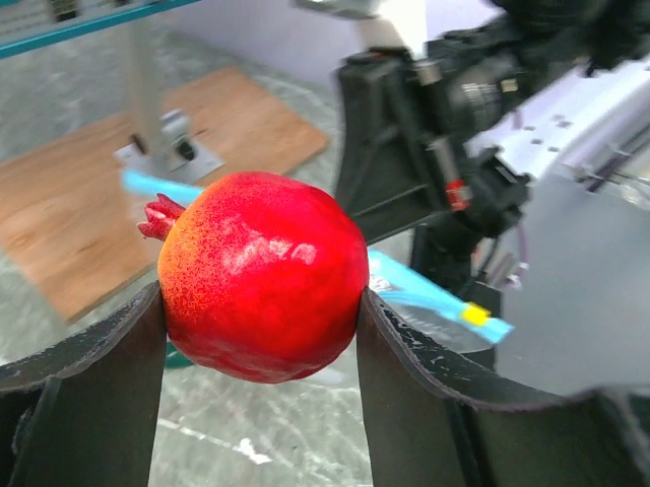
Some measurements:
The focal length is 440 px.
[request] Estimate depth: the point at (370,36).
[reply] Roughly 10.0 inches
[request] How far into the scene is the point at (297,150), counting from the camera?
[reply] Roughly 25.0 inches
[request] Compute the norm of the vector from the point at (217,230) to the point at (297,150).
[reply] Roughly 20.8 inches
